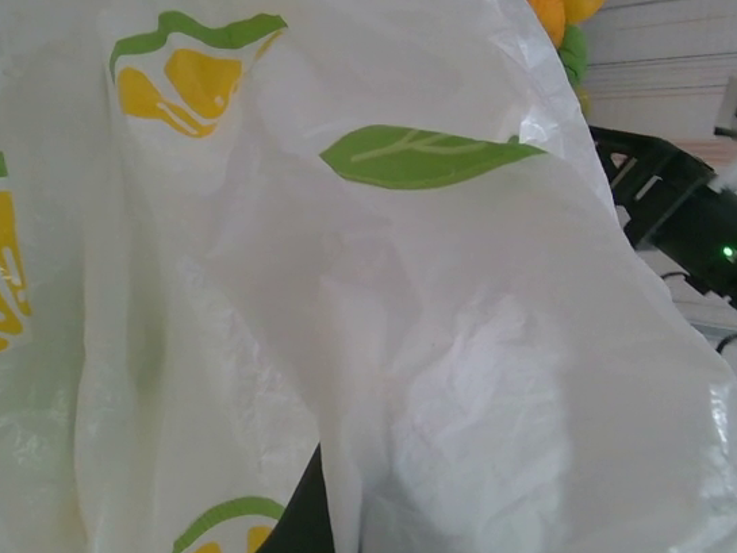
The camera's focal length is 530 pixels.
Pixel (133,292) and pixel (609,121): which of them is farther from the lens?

pixel (609,121)

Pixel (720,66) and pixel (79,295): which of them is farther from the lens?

pixel (720,66)

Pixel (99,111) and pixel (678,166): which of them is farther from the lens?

pixel (678,166)

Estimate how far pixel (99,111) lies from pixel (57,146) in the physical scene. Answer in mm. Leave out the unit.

19

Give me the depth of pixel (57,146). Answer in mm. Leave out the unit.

172

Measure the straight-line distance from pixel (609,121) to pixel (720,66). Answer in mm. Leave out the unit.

134

